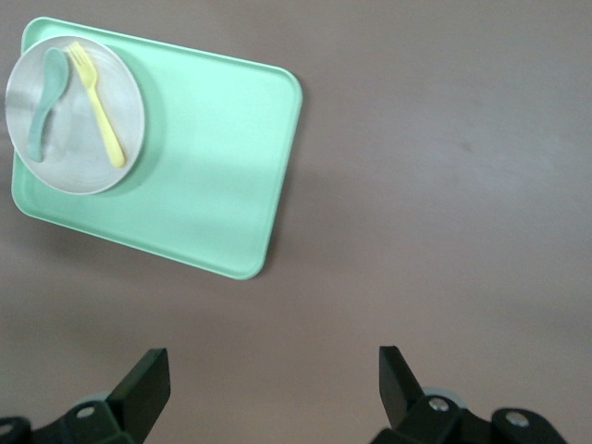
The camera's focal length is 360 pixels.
Pointing the TCP at the plate at pixel column 79, row 166 means moving it in the image up.
In this image, the plate at pixel column 79, row 166 sits on the gripper's left.
Centering the tool tip on the tray at pixel column 213, row 156 calls for a sideways translation of 3.7 inches left.
